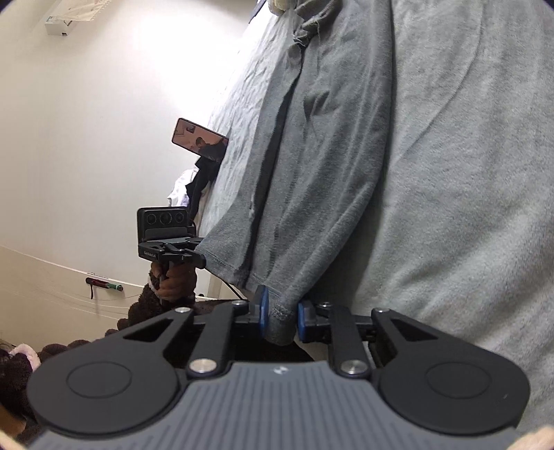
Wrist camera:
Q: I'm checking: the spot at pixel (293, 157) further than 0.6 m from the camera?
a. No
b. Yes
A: a
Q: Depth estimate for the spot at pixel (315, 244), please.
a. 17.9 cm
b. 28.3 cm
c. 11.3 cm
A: a
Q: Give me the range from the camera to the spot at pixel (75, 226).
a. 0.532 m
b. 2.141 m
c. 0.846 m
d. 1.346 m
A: d
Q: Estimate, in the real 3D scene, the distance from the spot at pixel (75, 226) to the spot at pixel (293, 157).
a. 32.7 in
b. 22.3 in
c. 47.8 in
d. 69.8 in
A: d
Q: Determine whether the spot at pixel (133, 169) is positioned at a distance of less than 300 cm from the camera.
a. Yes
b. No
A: a
